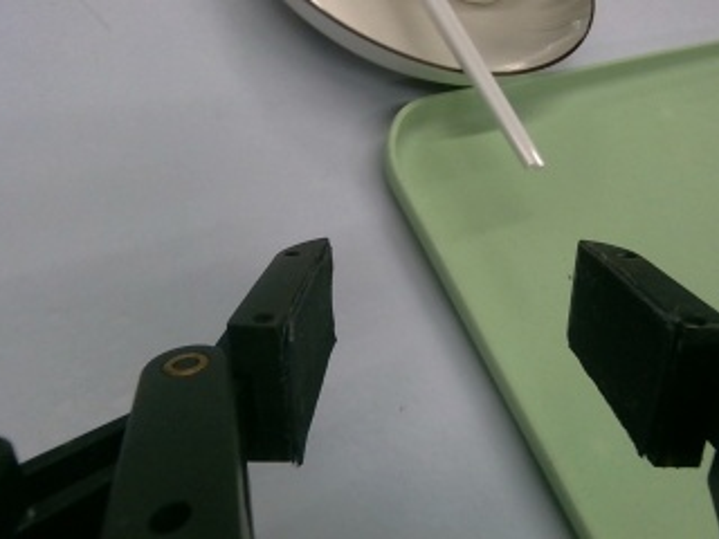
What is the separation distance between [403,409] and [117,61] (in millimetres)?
166

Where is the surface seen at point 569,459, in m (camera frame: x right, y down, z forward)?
(0.075, 0.067, 0.166)

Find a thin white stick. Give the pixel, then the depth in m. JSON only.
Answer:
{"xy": [484, 84], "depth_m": 0.185}

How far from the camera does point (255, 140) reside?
0.19 m

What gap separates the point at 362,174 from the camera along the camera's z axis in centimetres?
19.8

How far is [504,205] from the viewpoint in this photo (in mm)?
205

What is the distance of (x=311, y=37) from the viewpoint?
0.719ft

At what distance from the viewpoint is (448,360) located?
0.17m

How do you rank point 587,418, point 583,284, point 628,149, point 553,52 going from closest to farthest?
1. point 583,284
2. point 587,418
3. point 553,52
4. point 628,149

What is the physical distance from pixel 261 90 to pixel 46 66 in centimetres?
7.4

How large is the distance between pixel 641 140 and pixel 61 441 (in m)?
0.28

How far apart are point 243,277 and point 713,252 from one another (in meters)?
0.22

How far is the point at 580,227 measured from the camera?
0.693ft

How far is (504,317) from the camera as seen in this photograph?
18.3 centimetres

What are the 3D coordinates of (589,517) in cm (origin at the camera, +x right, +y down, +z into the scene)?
(7.9, 8.5, 15.9)

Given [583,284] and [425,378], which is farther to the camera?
[425,378]

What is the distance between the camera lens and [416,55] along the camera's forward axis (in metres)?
0.22

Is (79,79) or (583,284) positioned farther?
(79,79)
